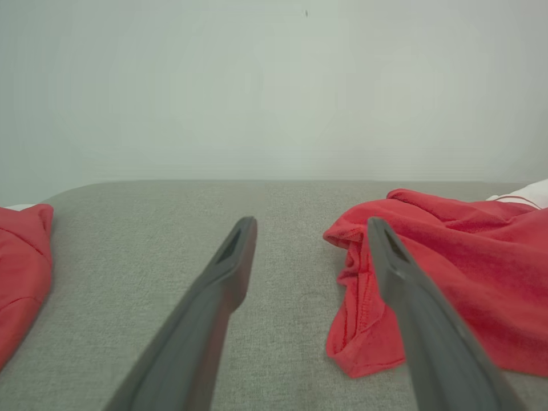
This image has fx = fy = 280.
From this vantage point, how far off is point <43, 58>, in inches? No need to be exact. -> 20 in.
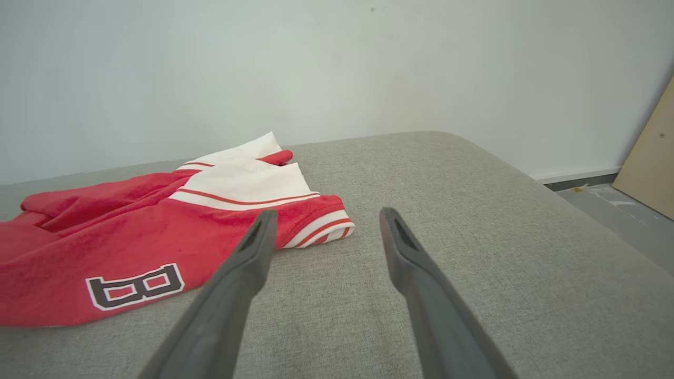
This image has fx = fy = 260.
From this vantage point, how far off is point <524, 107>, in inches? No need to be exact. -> 26 in.
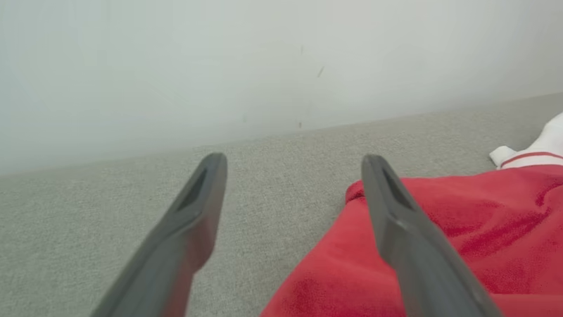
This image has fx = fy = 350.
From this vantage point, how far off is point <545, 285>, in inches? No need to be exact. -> 9 in.
